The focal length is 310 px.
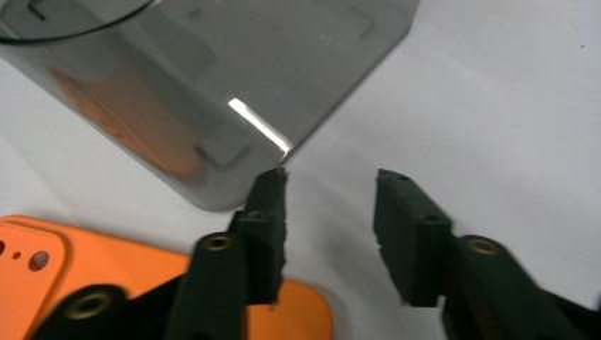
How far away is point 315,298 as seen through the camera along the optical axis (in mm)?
113

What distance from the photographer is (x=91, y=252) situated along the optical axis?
0.12 meters

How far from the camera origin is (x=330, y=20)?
0.593ft

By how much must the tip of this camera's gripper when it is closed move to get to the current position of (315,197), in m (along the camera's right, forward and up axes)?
(-0.002, 0.027, -0.004)

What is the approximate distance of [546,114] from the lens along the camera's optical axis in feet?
0.50

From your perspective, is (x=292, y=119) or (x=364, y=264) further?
(x=292, y=119)

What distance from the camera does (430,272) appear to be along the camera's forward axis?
72 mm

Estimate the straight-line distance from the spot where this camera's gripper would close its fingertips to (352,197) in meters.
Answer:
0.03

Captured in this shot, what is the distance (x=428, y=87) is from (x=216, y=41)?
0.12 metres

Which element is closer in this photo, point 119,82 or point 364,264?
point 364,264

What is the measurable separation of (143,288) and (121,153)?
0.234 feet

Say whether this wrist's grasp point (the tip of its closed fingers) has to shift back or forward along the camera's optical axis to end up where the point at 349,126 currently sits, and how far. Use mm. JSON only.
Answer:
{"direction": "forward", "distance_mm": 40}

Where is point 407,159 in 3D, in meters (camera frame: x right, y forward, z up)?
(0.051, 0.144, 0.005)

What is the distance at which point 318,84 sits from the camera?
0.16m

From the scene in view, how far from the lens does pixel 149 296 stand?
6.1cm

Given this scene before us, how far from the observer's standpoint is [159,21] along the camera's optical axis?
187 mm

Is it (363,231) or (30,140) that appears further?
(30,140)

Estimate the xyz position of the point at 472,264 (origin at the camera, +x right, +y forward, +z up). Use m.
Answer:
(0.034, 0.060, -0.018)

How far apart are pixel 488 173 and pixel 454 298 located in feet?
0.31

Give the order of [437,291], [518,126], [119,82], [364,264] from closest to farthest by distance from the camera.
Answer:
[437,291] < [364,264] < [518,126] < [119,82]

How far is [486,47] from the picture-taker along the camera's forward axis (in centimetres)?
17.0

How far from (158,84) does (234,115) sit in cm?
5.0

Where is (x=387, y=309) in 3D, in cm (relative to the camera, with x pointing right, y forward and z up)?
(3.5, 12.0, -5.4)

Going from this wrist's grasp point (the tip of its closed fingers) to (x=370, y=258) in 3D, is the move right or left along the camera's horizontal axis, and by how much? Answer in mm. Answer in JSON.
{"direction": "right", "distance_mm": 21}

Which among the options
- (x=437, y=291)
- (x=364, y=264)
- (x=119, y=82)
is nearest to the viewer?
(x=437, y=291)

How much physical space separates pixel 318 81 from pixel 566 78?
5.11 inches

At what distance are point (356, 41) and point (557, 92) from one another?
107mm
